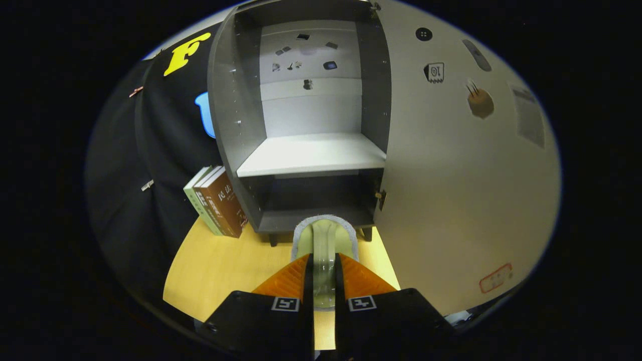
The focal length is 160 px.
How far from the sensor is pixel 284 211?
49.6cm

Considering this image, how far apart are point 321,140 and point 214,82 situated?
34.5 cm

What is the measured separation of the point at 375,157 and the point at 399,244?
0.233m

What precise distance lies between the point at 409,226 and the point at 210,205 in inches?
21.87

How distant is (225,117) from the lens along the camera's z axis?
10.84 inches

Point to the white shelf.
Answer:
(311,155)

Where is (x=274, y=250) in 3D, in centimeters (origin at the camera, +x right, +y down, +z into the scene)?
(-17.0, 24.5, 49.9)

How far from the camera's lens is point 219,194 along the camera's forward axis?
45.0 cm

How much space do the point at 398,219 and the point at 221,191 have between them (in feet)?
1.692

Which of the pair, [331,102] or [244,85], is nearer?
[244,85]

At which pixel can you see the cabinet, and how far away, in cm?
[227, 115], 28.3 cm

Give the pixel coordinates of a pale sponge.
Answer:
(324,234)

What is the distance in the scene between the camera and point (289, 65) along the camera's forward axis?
388 mm

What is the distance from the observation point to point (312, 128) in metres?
0.536

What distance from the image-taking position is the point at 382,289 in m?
0.080

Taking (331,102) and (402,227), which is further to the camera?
(331,102)

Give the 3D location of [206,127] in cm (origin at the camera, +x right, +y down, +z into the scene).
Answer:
(-47.6, -27.6, 49.8)

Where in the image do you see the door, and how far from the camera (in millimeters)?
(451,175), 168 millimeters

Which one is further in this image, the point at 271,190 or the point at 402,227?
the point at 271,190

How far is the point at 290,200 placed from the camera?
54.2 cm

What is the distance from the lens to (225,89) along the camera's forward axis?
24.9 centimetres
